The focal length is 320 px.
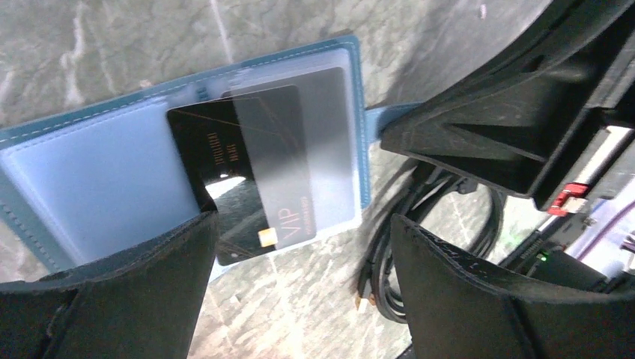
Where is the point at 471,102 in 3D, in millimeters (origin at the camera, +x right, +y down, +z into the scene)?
(72, -37, 150)

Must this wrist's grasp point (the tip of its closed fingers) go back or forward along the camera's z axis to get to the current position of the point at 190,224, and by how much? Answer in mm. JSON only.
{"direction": "back", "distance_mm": 27}

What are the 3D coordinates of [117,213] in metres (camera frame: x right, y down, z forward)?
(-0.083, 0.013, 0.134)

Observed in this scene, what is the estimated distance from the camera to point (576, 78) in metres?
0.13

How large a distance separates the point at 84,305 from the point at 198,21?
0.349 ft

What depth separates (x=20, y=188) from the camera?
0.386ft

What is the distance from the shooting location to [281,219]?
0.17m

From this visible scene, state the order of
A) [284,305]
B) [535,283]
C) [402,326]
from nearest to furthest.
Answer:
[535,283], [284,305], [402,326]

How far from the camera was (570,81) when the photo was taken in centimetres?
13.1

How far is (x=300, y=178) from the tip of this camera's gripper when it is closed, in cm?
2.3

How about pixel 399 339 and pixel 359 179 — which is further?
pixel 399 339

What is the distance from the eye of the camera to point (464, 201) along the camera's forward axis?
10.67 inches

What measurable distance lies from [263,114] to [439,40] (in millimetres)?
117

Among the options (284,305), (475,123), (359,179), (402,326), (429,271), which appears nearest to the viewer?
(429,271)

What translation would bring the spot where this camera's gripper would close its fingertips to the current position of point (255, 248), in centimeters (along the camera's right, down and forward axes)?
(-2.6, 1.7, 1.9)

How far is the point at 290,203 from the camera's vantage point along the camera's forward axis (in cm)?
16.6

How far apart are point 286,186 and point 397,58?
0.09m

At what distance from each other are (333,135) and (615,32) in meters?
0.11

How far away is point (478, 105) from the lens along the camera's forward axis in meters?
0.15

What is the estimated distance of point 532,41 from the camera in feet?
0.46

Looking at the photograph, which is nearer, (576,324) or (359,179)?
(576,324)

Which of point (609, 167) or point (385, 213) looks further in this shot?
point (385, 213)

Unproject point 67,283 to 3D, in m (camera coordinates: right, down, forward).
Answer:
(-0.053, 0.022, 0.068)

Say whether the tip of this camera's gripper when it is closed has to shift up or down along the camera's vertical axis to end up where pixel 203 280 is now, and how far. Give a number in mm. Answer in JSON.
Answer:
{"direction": "down", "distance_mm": 22}

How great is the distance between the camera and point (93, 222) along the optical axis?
0.433ft

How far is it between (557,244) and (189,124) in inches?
17.56

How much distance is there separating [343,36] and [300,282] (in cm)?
15.4
